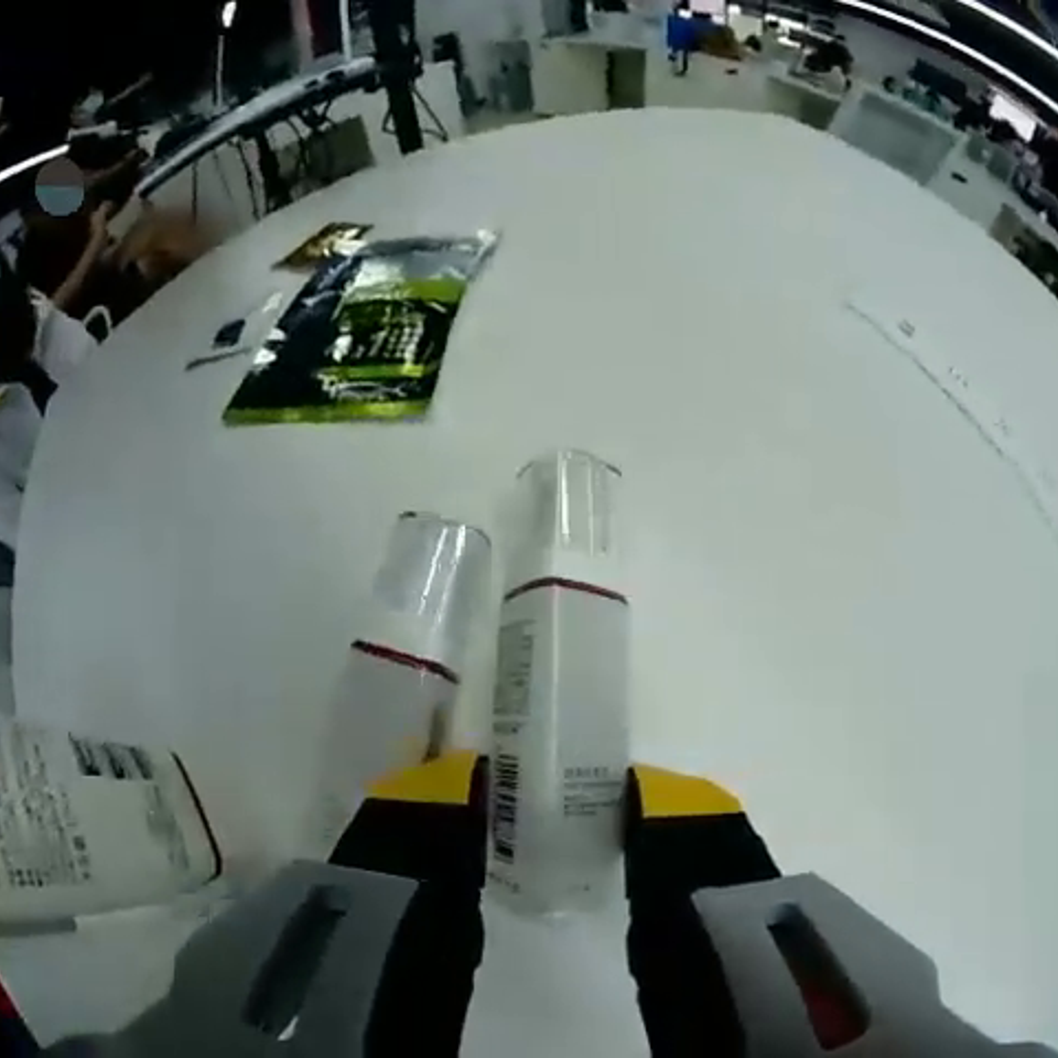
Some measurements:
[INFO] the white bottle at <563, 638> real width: 0.031 m
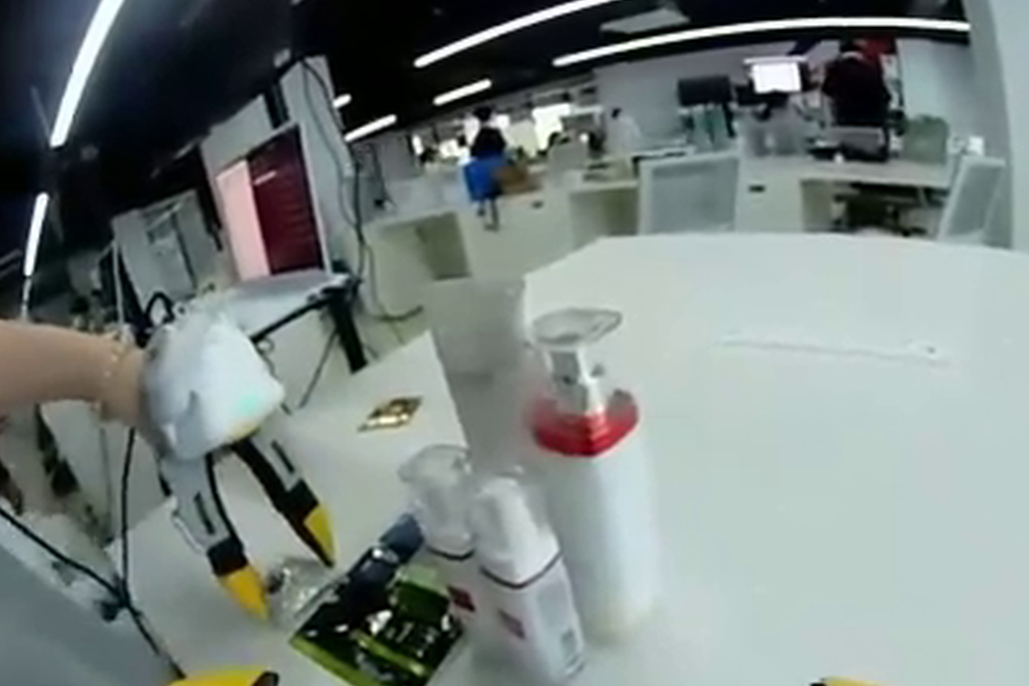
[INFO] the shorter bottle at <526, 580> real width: 0.037 m
